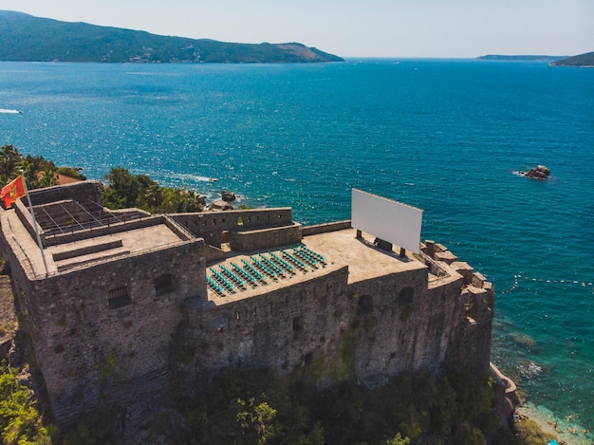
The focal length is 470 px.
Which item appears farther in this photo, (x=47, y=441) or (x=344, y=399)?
(x=344, y=399)

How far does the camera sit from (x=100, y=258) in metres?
25.8

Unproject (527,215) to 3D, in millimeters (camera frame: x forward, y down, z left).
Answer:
(76875, -1094, -37906)

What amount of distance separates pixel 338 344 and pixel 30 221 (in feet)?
71.4

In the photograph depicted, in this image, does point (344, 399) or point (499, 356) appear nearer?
point (344, 399)

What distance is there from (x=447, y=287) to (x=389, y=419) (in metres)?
10.7

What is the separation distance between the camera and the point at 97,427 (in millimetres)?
25328

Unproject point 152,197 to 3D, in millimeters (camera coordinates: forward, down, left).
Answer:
(68188, -3605, 21144)

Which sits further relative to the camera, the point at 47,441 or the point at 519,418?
the point at 519,418

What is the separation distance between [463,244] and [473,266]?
6150 mm

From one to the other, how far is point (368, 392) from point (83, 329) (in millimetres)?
20292

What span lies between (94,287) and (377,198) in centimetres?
2238

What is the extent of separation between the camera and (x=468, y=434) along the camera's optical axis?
35.8m

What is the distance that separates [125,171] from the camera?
78.0 metres

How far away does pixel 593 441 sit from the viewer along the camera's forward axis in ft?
131

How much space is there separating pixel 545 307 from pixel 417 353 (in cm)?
2635

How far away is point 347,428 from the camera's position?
31.8m

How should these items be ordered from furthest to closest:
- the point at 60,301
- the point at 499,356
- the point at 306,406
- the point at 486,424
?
the point at 499,356 → the point at 486,424 → the point at 306,406 → the point at 60,301

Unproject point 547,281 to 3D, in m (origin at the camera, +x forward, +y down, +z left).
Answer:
(58.84, 7.42, -31.65)

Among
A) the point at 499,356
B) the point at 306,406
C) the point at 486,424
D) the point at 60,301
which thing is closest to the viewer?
the point at 60,301

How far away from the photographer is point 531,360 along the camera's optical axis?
156ft

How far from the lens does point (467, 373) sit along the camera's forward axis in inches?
1501

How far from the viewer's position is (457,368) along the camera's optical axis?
38719mm
